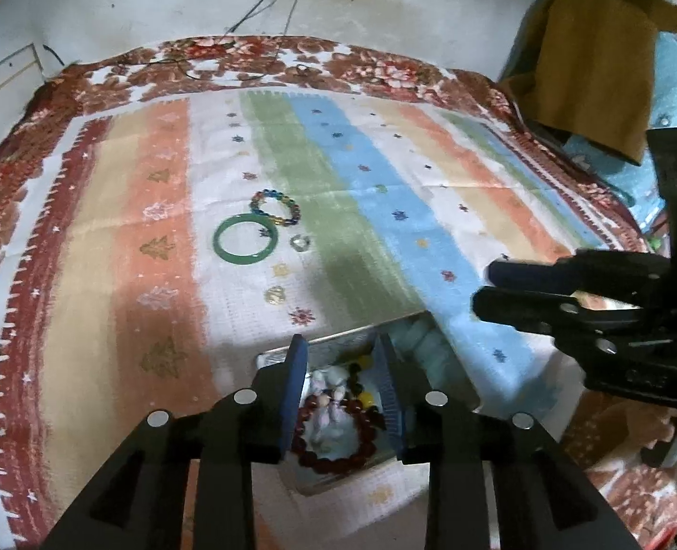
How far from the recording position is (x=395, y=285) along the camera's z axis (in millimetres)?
327

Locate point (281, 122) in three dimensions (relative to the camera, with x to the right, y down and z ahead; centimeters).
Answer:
(-11.2, -30.0, 51.2)

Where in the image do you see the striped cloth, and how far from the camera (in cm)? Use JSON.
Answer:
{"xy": [383, 187], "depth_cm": 44.6}

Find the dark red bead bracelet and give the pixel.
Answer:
[336, 439]

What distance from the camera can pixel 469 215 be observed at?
1.504 feet

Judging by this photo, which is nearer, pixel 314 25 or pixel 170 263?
pixel 170 263

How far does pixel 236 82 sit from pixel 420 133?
0.49 meters

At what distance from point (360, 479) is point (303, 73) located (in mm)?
960

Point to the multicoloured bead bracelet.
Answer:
[275,207]

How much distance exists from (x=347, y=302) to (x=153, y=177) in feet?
1.07

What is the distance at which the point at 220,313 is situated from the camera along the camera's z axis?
25.3 cm

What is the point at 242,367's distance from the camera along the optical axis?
227 millimetres

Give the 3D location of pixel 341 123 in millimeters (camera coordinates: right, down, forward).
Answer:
(5, -324, 565)

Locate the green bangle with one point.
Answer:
(246,244)

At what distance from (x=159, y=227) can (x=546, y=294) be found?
36.6cm

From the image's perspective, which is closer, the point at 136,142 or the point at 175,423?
the point at 175,423

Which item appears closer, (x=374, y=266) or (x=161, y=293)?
(x=161, y=293)

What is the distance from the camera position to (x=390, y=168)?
0.49m

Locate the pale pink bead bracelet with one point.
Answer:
[331,395]

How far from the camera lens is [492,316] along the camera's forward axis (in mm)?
126

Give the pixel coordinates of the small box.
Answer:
(431,377)

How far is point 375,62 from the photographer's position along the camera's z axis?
84.1cm

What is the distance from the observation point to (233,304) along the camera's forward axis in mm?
263
